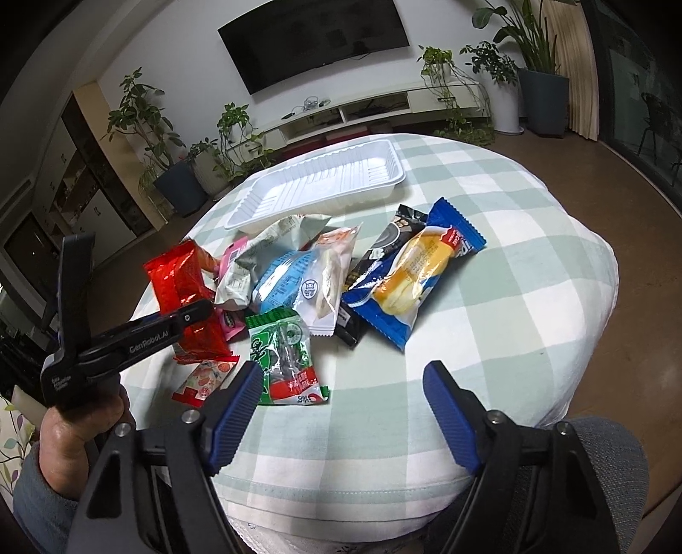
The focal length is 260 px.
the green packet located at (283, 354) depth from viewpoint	19 centimeters.
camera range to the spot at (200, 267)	23 centimeters.
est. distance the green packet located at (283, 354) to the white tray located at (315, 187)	32 centimeters.
